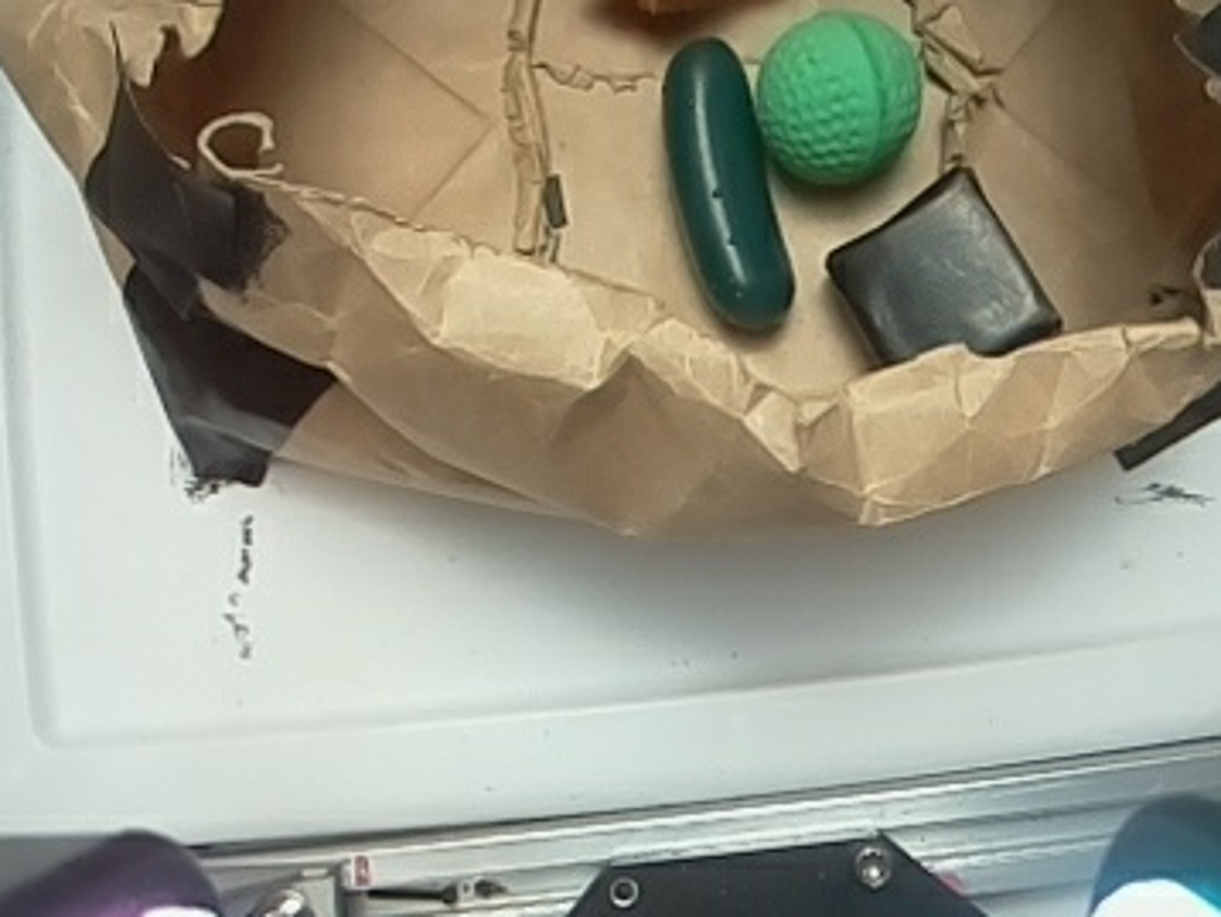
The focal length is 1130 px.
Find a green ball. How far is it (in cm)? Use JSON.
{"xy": [837, 80], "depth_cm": 27.9}
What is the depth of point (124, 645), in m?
0.303
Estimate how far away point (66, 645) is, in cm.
30.3
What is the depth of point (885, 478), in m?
0.185
